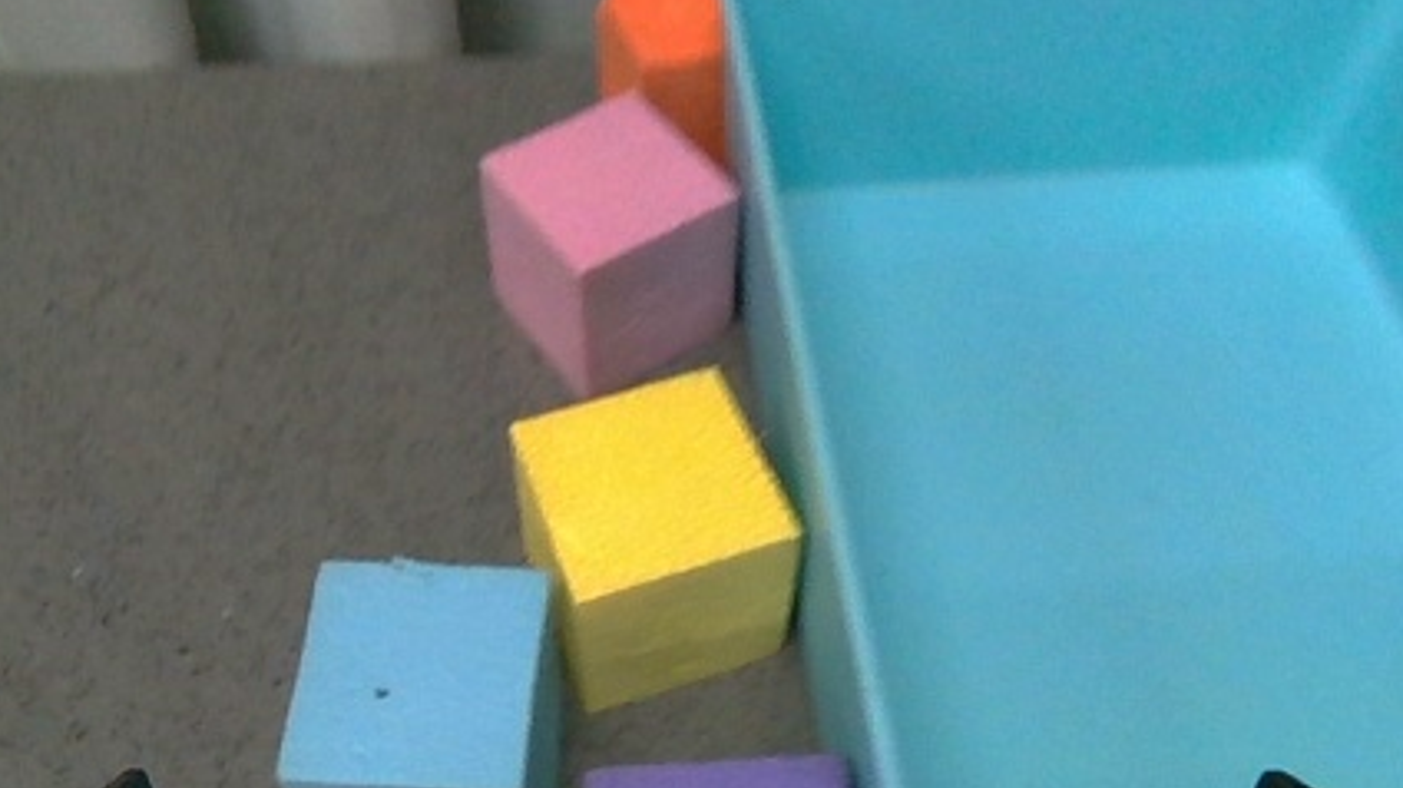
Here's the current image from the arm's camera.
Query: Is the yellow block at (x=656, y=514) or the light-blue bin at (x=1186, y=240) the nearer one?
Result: yellow block
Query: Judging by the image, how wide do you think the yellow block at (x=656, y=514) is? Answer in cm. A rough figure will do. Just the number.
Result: 6
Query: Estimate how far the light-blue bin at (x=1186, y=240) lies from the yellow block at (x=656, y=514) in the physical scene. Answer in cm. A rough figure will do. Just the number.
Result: 25
